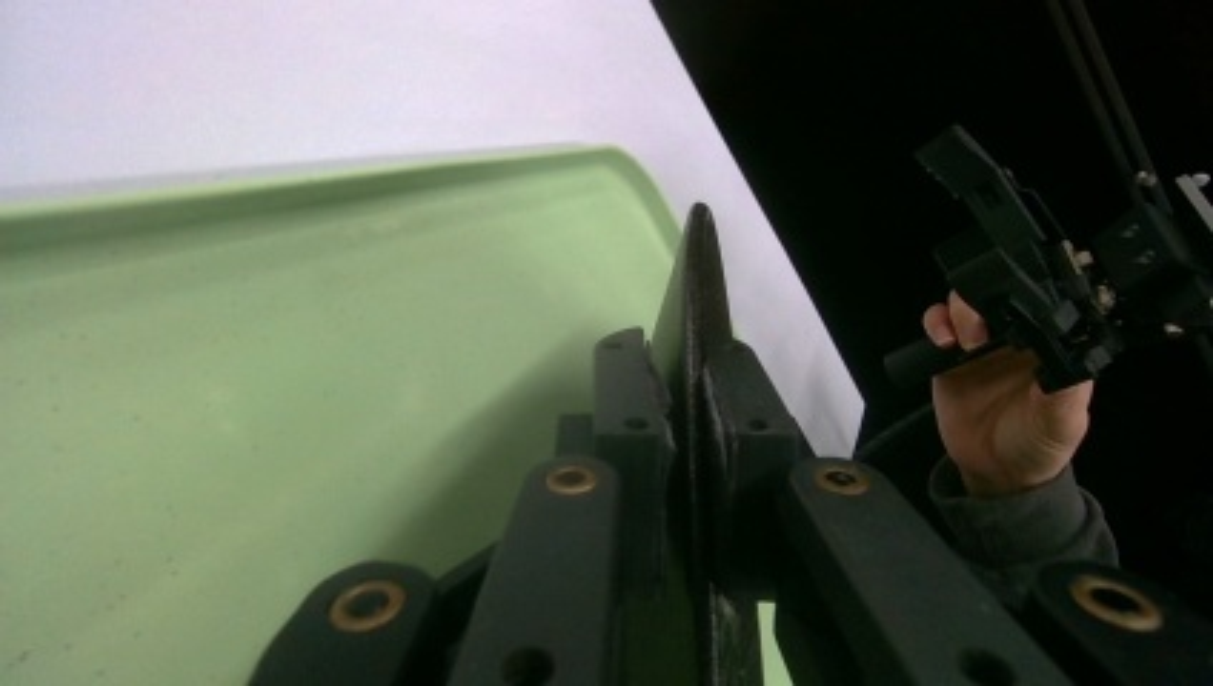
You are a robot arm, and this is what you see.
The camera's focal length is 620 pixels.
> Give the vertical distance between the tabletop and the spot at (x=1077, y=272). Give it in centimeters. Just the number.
17.3
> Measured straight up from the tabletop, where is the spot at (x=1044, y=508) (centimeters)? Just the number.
11.3
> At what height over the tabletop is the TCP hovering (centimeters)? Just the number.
8.6
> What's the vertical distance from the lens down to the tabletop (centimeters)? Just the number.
14.1
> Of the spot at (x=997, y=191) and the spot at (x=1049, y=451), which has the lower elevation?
spot at (x=1049, y=451)
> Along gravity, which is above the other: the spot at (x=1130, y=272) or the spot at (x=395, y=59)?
spot at (x=1130, y=272)
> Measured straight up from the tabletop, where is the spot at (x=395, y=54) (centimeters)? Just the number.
0.0
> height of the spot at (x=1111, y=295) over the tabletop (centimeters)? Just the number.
18.1
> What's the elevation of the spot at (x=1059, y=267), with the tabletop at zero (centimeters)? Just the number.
16.6
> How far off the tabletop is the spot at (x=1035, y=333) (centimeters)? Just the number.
14.4
